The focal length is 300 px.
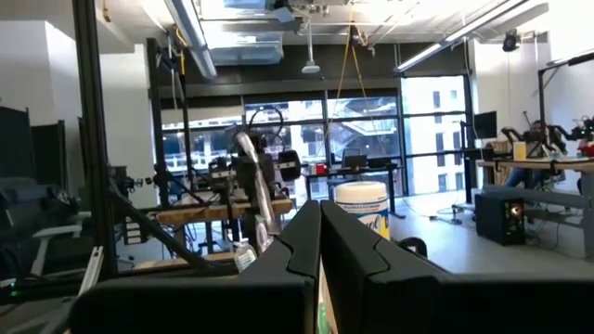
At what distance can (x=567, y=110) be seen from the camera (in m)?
3.453

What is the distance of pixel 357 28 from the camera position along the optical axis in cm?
444.7

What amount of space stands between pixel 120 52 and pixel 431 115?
4.681 metres

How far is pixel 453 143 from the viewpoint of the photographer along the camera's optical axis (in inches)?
201.38

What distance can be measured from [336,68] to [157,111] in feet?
10.894

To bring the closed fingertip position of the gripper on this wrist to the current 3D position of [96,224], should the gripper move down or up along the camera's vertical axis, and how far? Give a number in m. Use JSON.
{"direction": "down", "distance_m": 0.120}

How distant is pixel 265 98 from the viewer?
15.828ft

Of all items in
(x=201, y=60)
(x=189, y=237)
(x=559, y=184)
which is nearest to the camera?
(x=189, y=237)

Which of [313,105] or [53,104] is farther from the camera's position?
[313,105]

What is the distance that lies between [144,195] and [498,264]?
291.9 cm

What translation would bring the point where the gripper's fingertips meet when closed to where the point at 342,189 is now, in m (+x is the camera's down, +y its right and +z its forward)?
(0.033, 0.084, 0.514)

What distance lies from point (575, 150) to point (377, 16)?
2.783 meters

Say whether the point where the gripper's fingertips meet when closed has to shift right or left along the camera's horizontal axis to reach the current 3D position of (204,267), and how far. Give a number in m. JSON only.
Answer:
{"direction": "left", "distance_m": 0.231}

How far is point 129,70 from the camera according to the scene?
355.0 centimetres

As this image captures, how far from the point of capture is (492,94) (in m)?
4.966

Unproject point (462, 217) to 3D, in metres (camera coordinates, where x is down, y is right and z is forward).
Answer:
(0.686, 2.159, 3.892)

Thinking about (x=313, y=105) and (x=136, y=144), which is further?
(x=313, y=105)

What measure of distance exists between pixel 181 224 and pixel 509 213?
2998mm

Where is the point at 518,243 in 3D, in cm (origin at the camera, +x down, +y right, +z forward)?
(77.3, 217.7, 293.0)

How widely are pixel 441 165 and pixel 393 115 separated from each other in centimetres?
118.4

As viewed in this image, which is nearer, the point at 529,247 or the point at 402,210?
the point at 529,247

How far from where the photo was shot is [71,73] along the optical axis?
3670mm

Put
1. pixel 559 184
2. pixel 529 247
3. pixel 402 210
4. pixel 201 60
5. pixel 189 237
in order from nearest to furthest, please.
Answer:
1. pixel 189 237
2. pixel 529 247
3. pixel 559 184
4. pixel 201 60
5. pixel 402 210

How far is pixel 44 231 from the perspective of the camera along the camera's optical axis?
1.790m

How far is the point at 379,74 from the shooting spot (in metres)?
4.974

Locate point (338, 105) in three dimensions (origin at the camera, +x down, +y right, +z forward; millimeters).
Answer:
(-966, 694, 4945)

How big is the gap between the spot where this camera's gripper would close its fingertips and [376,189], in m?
0.517
